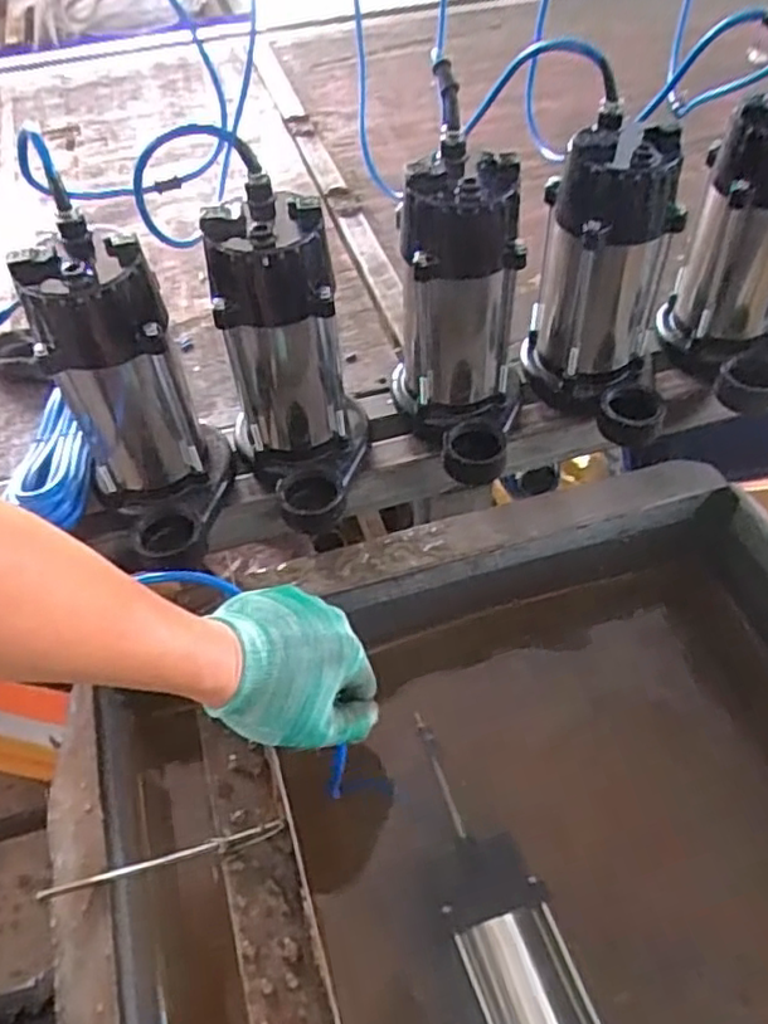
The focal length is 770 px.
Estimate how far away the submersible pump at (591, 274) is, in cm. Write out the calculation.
Edge pixels: (617, 103), (580, 415)
Real size ~ 26.8 cm
Apparent size = sqrt((617 - 580)**2 + (415 - 103)**2) = 314 px
Depth = focal length * real size / apparent size = 770 * 26.8 / 314 = 65.7 cm
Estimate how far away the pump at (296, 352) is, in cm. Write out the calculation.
Edge pixels: (251, 172), (327, 530)
Real size ~ 29.1 cm
Apparent size = sqrt((327 - 251)**2 + (530 - 172)**2) = 366 px
Depth = focal length * real size / apparent size = 770 * 29.1 / 366 = 61.2 cm
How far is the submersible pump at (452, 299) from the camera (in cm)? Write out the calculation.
Edge pixels: (457, 83), (444, 469)
Real size ~ 31.8 cm
Apparent size = sqrt((457 - 444)**2 + (469 - 83)**2) = 386 px
Depth = focal length * real size / apparent size = 770 * 31.8 / 386 = 63.4 cm
